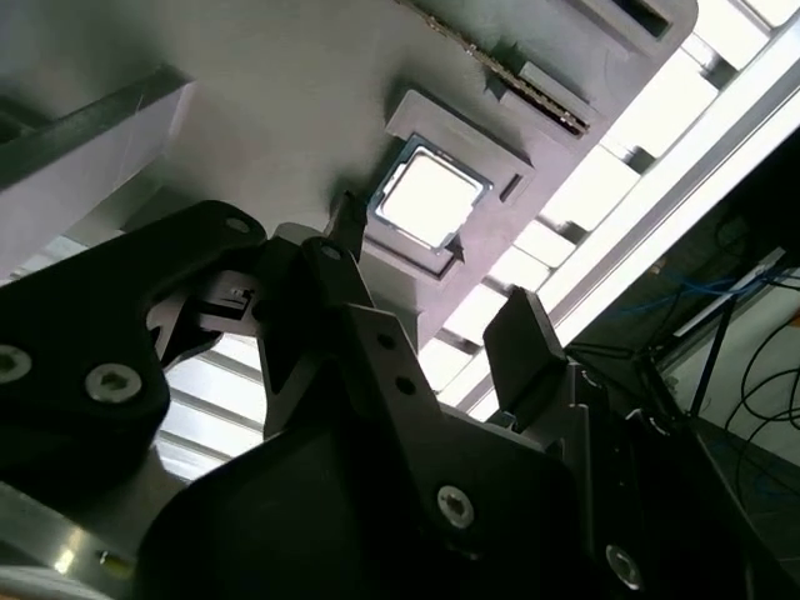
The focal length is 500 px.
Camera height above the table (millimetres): 201
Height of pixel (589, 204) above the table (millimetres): 0
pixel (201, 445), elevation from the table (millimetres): 0
